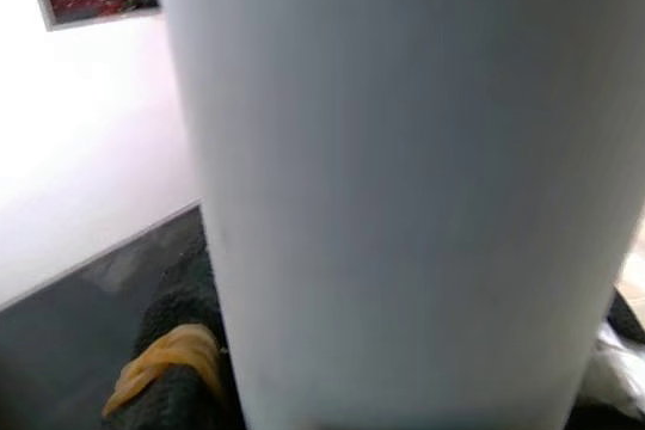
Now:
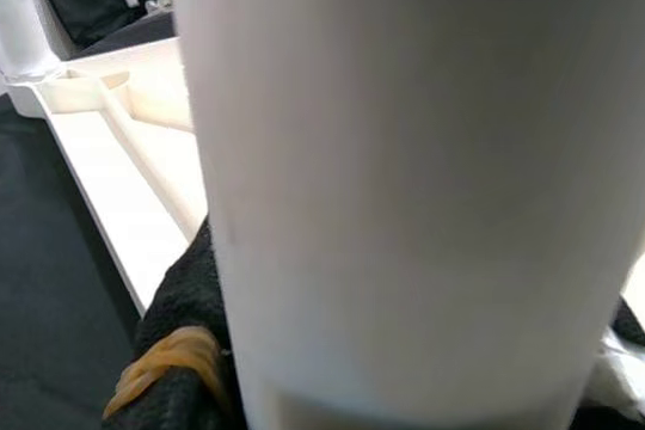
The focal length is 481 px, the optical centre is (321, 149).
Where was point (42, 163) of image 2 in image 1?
hidden
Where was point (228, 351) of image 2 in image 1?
on the gripper
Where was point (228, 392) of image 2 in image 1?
on the gripper
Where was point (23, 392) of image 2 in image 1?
out of view
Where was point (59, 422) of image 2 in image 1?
out of view
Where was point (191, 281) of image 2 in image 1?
on the gripper
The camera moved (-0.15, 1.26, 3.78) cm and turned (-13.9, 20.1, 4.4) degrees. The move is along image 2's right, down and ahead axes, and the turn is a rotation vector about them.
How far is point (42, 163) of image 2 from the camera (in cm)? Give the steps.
Match in image 1: hidden, so can't triangulate
Depth ≈ 36.7 cm
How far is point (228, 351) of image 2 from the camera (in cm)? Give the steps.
Match in image 1: it moves with the camera, so can't triangulate
Depth ≈ 6.8 cm
